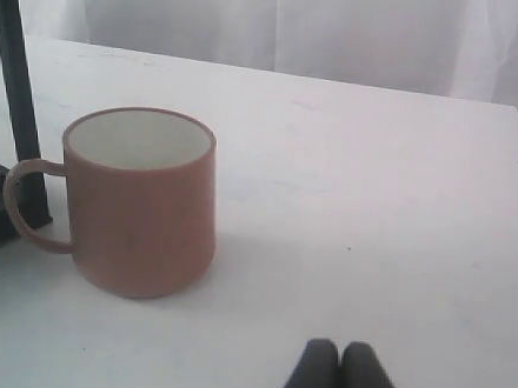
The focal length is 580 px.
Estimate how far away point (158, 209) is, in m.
0.321
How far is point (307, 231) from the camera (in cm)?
45.1
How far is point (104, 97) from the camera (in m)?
0.598
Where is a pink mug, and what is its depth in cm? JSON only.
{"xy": [143, 201], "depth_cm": 31.4}
